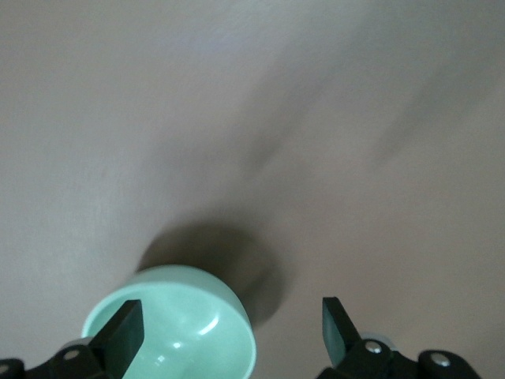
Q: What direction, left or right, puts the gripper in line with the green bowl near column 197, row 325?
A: left
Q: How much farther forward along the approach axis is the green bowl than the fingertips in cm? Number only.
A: 10.5
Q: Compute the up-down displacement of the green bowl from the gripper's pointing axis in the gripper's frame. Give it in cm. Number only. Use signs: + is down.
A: 7.6
